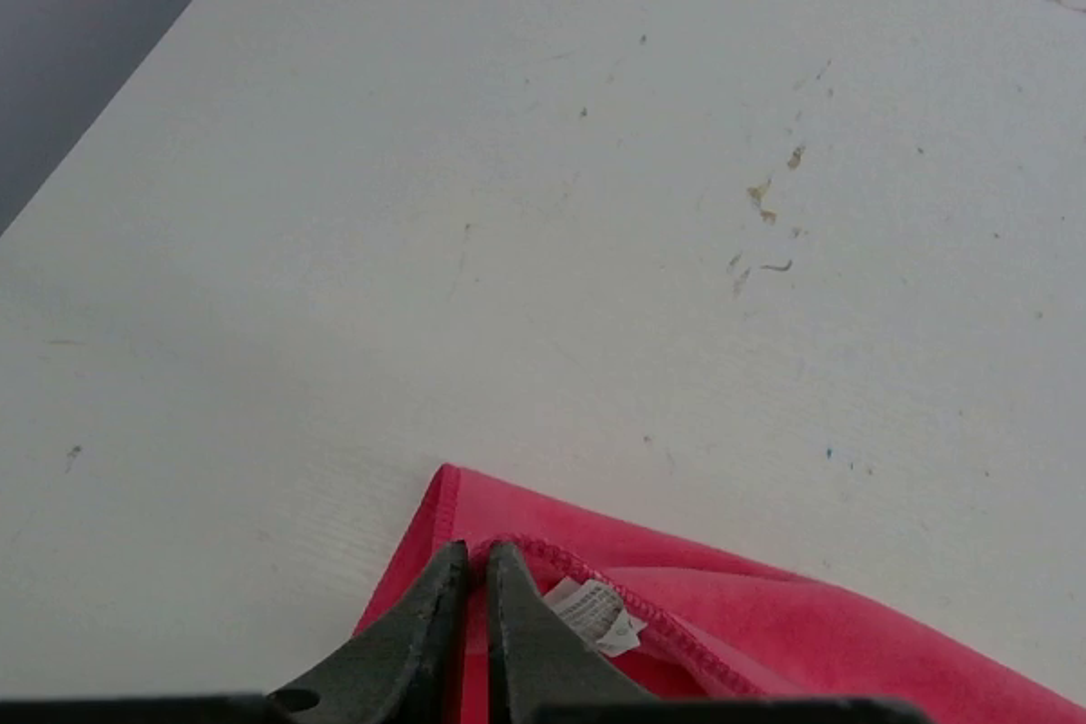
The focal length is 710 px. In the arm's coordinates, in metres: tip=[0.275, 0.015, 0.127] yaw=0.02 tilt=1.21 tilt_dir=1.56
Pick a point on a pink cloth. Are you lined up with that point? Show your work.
Pink cloth: at (738, 627)
Going straight down, the gripper lands at: (470, 621)
Gap right in the picture ≈ 0.094 m
Gap up in the picture ≈ -0.003 m
Picture right, in the arm's axes = (cos(yaw), sin(yaw)) = (cos(0.02), sin(0.02)) = (1.000, 0.020)
Picture up, in the arm's axes = (-sin(yaw), cos(yaw)) = (-0.020, 1.000)
Move = gap right · picture right + gap up · picture up = 0.094 · (1.000, 0.020) + (-0.003) · (-0.020, 1.000) = (0.094, -0.001) m
New position = tip + move = (0.275, 0.015) + (0.094, -0.001) = (0.369, 0.014) m
Distance to move = √(0.094² + (-0.001)²) = 0.094 m
Lined up (within 0.02 m)? 0.094 ≥ 0.02, so no
